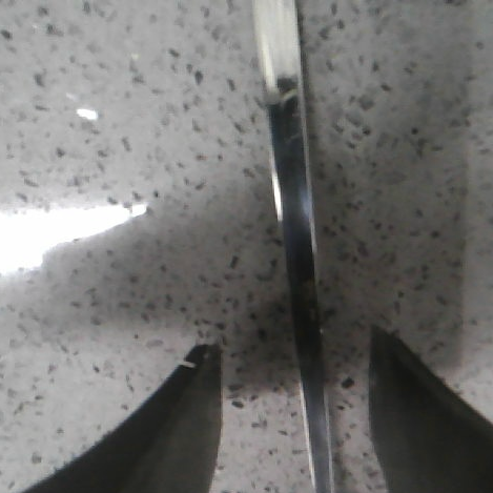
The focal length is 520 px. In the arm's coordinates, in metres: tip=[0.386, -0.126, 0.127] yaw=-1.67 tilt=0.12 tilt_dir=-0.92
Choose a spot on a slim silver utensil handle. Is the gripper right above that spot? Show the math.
Slim silver utensil handle: at (294, 232)
Going straight down, the gripper lands at: (295, 347)
Error right in the picture ≈ 0.000 m
Error up in the picture ≈ 0.031 m
Picture right, in the arm's axes = (cos(yaw), sin(yaw)) = (cos(-1.67), sin(-1.67)) = (-0.099, -0.995)
Picture up, in the arm's axes = (-sin(yaw), cos(yaw)) = (0.995, -0.099)
Move = error right * picture right + error up * picture up = 0.000 * (-0.099, -0.995) + 0.031 * (0.995, -0.099) = (0.031, -0.003) m
New position = tip + move = (0.386, -0.126) + (0.031, -0.003) = (0.417, -0.129) m
Distance to move = sqrt(0.031^2 + (-0.003)^2) = 0.031 m
Lined up (within 0.02 m)? 0.031 >= 0.02, so no
